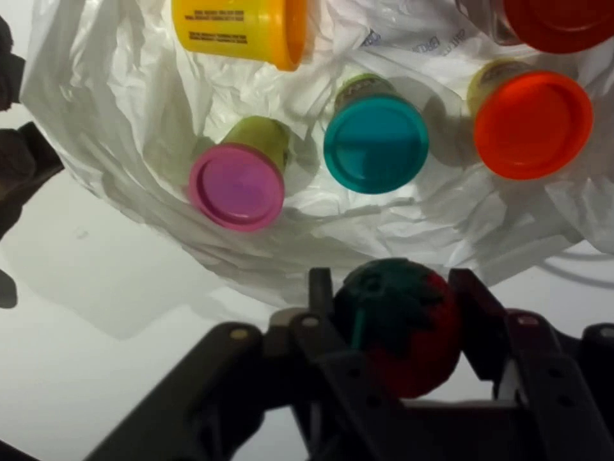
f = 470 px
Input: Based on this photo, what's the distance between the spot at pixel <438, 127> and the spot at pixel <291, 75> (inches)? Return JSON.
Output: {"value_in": 3.5}
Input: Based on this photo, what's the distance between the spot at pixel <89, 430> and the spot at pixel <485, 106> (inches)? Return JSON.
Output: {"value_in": 18.9}
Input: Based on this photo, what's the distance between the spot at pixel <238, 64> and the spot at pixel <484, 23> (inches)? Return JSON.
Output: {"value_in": 5.1}
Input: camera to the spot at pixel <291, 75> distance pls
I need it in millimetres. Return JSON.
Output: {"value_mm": 260}
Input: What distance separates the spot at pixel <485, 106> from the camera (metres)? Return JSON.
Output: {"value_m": 0.219}
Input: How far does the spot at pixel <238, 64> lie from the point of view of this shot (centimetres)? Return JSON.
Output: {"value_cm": 26.3}
